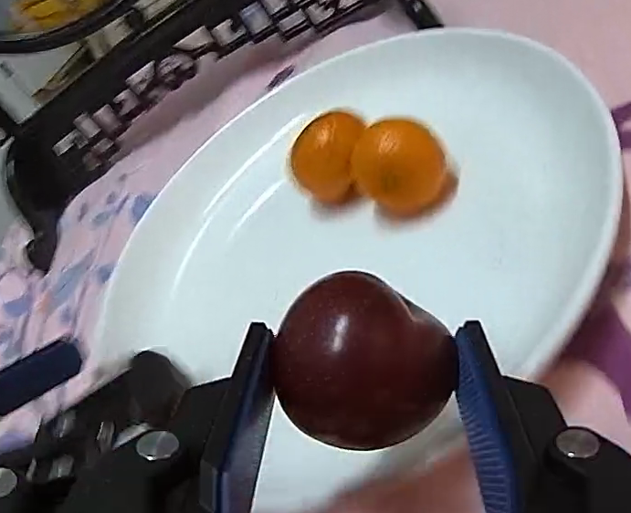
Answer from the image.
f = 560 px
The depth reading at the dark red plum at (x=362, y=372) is 106mm.
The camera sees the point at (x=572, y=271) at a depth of 163mm.
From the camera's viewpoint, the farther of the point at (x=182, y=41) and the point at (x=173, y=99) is the point at (x=173, y=99).
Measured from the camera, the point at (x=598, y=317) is 175mm away.
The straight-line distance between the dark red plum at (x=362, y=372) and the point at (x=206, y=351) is 174mm.
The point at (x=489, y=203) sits 225mm from the camera.
